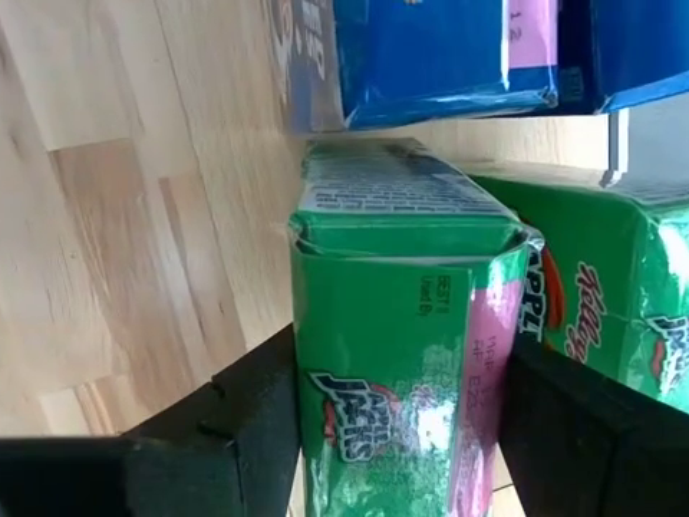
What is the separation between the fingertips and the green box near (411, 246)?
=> 39mm
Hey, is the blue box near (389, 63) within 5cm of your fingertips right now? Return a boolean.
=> False
